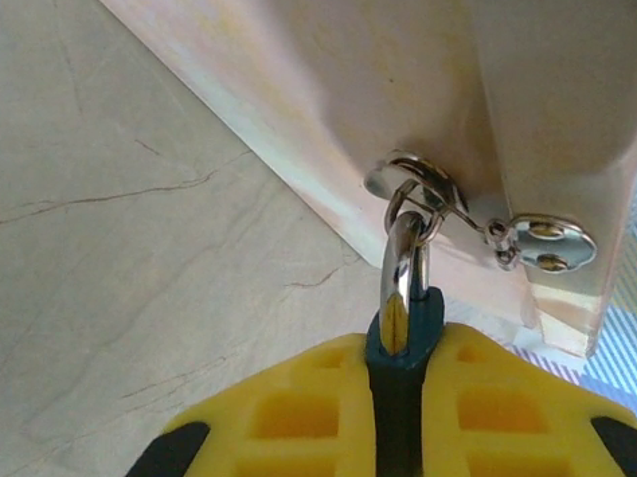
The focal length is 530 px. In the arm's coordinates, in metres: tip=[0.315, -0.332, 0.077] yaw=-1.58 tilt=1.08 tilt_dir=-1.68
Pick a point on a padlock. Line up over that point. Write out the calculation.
Padlock: pixel (402, 368)
Going straight down, the gripper lands at: (167, 260)
Error right in the image ≈ -0.010 m, ignoring height (the point only appears right of the landing spot because of the viewpoint)
Error up in the image ≈ 0.014 m, ignoring height (the point only appears below the landing spot because of the viewpoint)
Image right, in the arm's axes = (cos(yaw), sin(yaw)) = (cos(-1.58), sin(-1.58)) = (-0.009, -1.000)
Image up, in the arm's axes = (-sin(yaw), cos(yaw)) = (1.000, -0.009)
Move = error right × image right + error up × image up = -0.010 × (-0.009, -1.000) + 0.014 × (1.000, -0.009) = (0.014, 0.010) m
Target = tip + move = (0.315, -0.332) + (0.014, 0.010) = (0.329, -0.322) m
Length of the move = √(0.014² + 0.010²) = 0.017 m
Lined up before the move (within 0.02 m)? 0.017 < 0.02, so yes
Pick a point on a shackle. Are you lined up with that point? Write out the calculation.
Shackle: pixel (405, 268)
Going straight down, the gripper lands at: (167, 260)
Error right in the image ≈ -0.001 m
Error up in the image ≈ 0.024 m
Image right, in the arm's axes = (cos(yaw), sin(yaw)) = (cos(-1.58), sin(-1.58)) = (-0.009, -1.000)
Image up, in the arm's axes = (-sin(yaw), cos(yaw)) = (1.000, -0.009)
Move = error right × image right + error up × image up = -0.001 × (-0.009, -1.000) + 0.024 × (1.000, -0.009) = (0.024, 0.001) m
Target = tip + move = (0.315, -0.332) + (0.024, 0.001) = (0.339, -0.331) m
Length of the move = √(0.024² + 0.001²) = 0.024 m
Lined up (within 0.02 m)? 0.024 ≥ 0.02, so no
